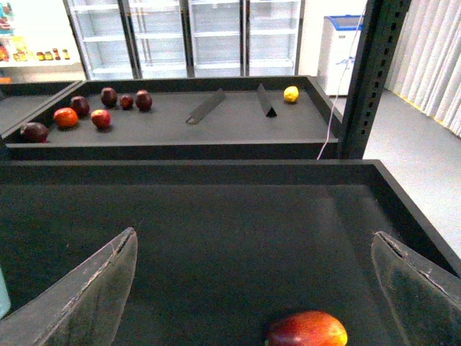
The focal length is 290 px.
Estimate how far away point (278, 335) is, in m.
0.423
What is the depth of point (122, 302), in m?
0.089
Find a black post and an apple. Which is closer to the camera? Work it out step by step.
Black post: pixel (385, 14), depth ≈ 58.4 cm
Apple: pixel (101, 115), depth ≈ 109.3 cm
Compare the depths: 58.4 < 109.3
Answer: black post
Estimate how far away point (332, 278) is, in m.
0.545
